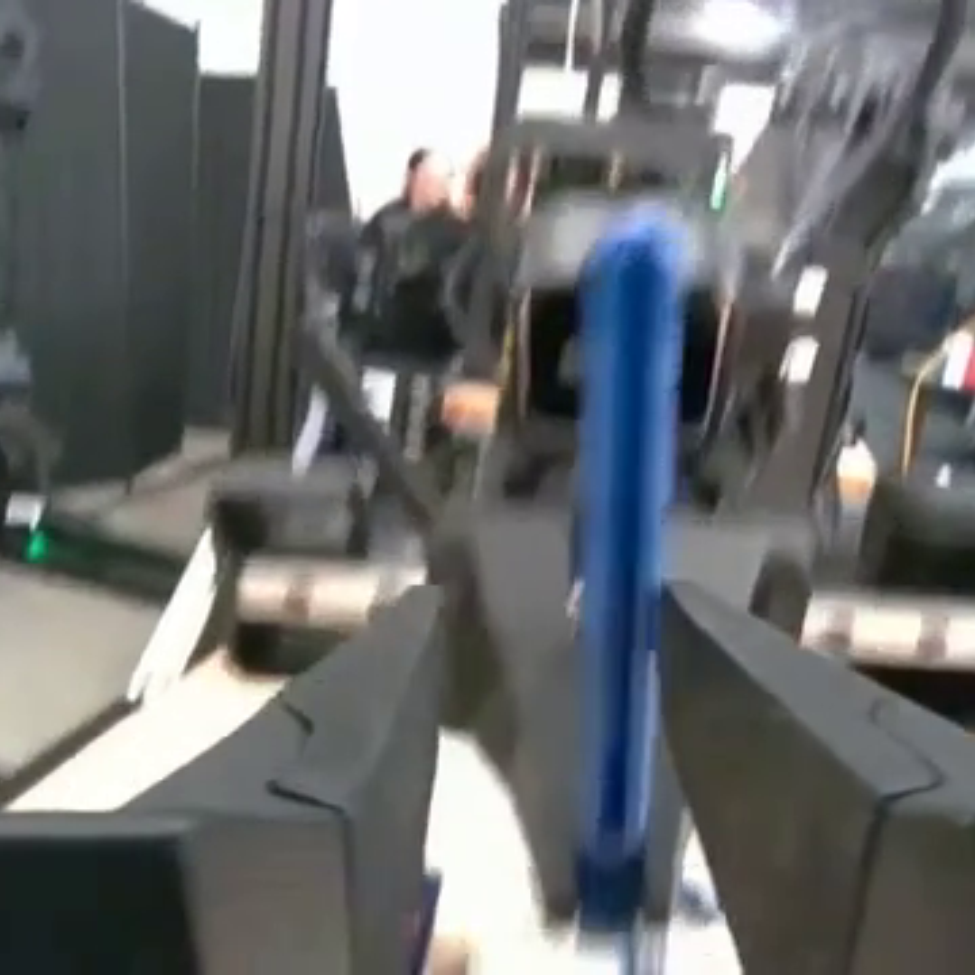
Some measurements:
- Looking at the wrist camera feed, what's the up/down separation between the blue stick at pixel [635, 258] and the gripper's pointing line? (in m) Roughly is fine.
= up by 0.04
